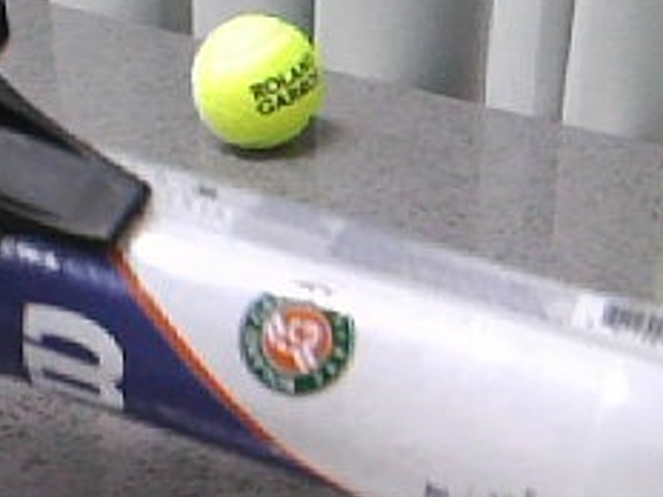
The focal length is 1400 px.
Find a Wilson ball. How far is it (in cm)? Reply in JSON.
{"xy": [255, 78], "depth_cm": 70.4}
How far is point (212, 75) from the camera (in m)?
0.714
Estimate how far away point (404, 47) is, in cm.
81.5
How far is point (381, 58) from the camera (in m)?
0.826
